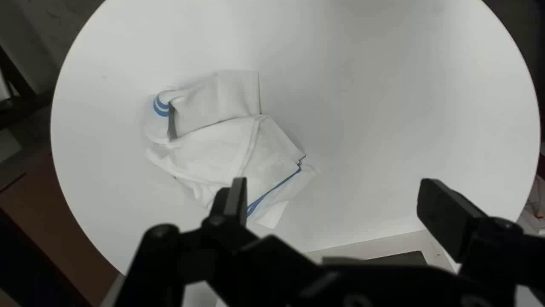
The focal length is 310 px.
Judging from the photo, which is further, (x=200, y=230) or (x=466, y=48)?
(x=466, y=48)

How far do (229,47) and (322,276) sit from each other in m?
0.364

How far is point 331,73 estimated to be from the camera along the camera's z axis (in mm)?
409

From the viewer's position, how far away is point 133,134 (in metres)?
0.463

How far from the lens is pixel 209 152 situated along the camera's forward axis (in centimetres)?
43.8

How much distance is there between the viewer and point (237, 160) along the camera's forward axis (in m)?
0.444

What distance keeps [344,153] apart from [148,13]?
0.324 metres

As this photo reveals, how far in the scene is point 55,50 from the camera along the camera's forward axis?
116.4 cm

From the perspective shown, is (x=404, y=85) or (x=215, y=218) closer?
(x=215, y=218)

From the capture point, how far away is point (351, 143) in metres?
0.463

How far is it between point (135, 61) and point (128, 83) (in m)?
0.034

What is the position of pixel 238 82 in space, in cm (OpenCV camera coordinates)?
(-4.7, -9.6, 41.3)

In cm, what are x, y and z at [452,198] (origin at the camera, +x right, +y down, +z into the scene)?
(7.7, 1.9, 13.5)

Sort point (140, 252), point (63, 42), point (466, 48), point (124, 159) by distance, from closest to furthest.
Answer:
point (140, 252) < point (466, 48) < point (124, 159) < point (63, 42)

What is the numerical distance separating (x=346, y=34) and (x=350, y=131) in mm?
134

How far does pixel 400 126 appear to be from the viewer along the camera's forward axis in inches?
17.49

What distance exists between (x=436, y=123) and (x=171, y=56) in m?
0.373

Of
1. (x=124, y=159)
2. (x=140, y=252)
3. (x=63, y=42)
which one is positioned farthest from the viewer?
(x=63, y=42)

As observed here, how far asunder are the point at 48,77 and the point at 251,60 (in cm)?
118.9

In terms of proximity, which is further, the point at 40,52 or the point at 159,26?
the point at 40,52

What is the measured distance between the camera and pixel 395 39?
0.384 meters

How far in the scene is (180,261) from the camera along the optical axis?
0.339 ft

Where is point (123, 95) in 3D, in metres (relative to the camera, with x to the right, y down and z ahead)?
(-0.209, -0.083, 0.434)
